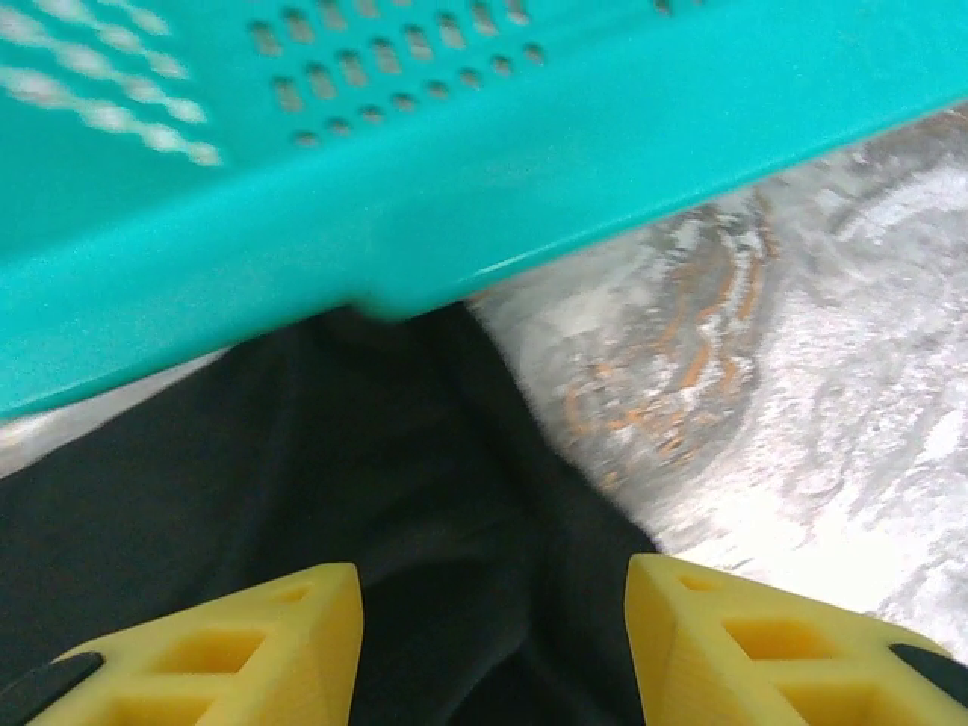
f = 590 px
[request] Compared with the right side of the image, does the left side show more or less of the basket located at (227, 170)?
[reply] more
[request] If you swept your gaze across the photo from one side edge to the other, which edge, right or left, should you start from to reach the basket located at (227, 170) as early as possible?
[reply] left
